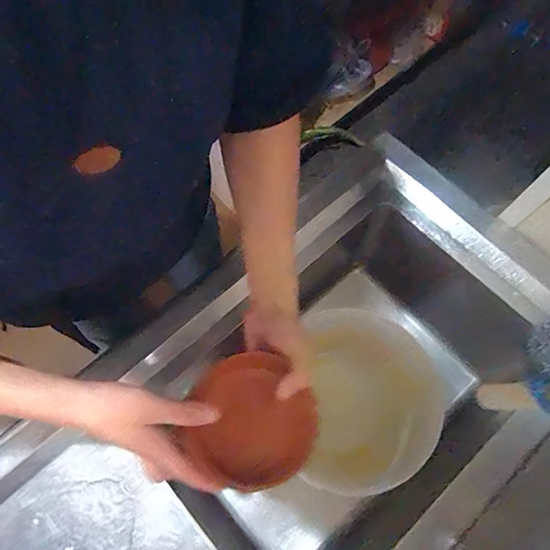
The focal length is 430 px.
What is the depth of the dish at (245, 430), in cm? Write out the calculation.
Edge pixels: (173, 430), (318, 430)
Physical size ≈ 13.3 cm
Apparent size = 318 - 173 = 145 px
Depth = focal length · physical size / apparent size = 430 · 13.3 / 145 = 39.4 cm
